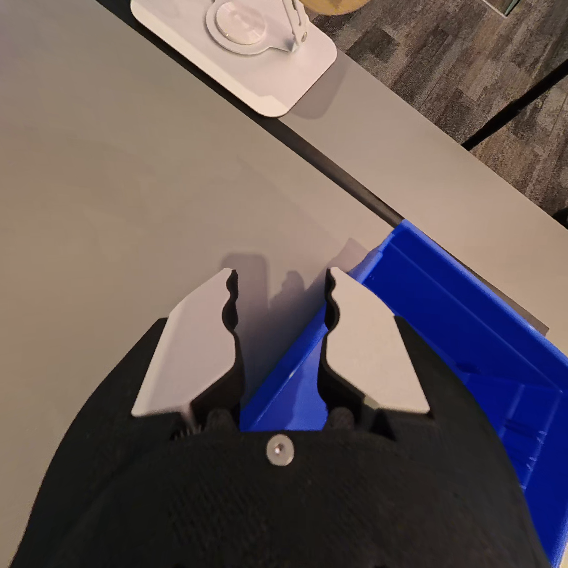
**Question:** I want to know how far the surface at (308, 209) is from the camera. A rough figure will do. Tell me briefly.
**Answer:** It's about 282 millimetres away.

**Question:** Roughly how far is the surface at (308, 209) from the desk at (123, 183) in the actual scene? A rough figure will do. Tell me briefly.
**Answer:** Roughly 200 millimetres.

**Question:** Range to the desk at (123, 183)? A rough figure will do. Tell me briefly.
**Answer:** Depth: 249 millimetres.

**Question:** what is distance of the surface at (314, 117) to the camera
A rough figure will do. Tell me briefly.
**Answer:** The surface at (314, 117) sits about 306 millimetres away.

